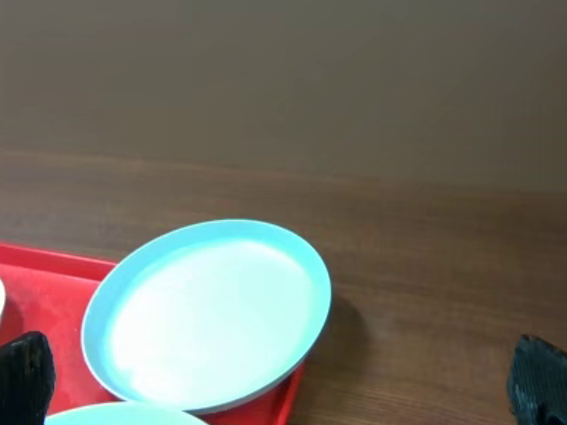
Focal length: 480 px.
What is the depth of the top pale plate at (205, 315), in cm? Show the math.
Real size ≈ 18.1 cm
Opposite edges: (85, 358), (328, 277)
Apparent size = √((328 - 85)² + (358 - 277)²) = 256 px
Depth = focal length × real size / apparent size = 480 × 18.1 / 256 = 33.9 cm
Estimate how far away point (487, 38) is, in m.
0.529
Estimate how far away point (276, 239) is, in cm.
41.3
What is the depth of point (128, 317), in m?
0.367
